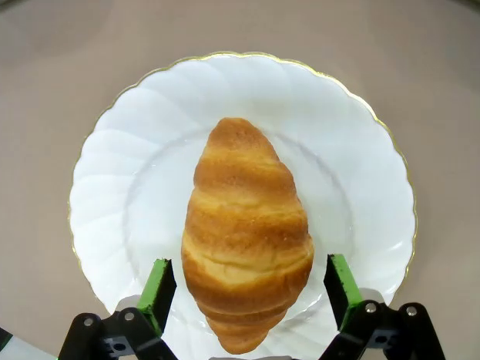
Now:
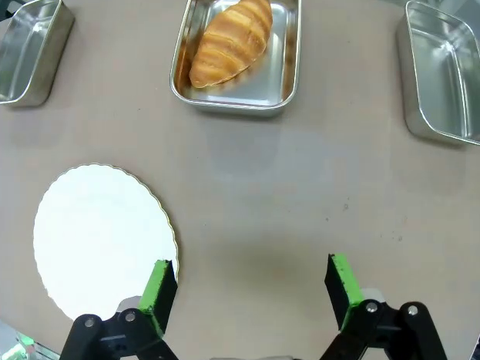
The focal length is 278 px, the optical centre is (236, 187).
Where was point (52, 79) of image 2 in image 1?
out of view
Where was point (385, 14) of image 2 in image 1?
out of view
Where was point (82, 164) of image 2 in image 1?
[169, 63]
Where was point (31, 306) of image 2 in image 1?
hidden
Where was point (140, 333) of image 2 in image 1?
on the gripper
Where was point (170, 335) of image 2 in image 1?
hidden
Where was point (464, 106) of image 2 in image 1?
out of view
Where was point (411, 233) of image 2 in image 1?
out of view
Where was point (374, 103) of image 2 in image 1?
out of view
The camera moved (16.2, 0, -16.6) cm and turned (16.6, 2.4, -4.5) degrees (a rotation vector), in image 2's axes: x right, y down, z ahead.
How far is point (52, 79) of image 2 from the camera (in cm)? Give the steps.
Match in image 1: out of view, so can't triangulate
Depth by eye ≈ 33.4 cm
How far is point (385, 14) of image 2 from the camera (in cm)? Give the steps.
Match in image 1: out of view, so can't triangulate
Depth by eye ≈ 30.0 cm
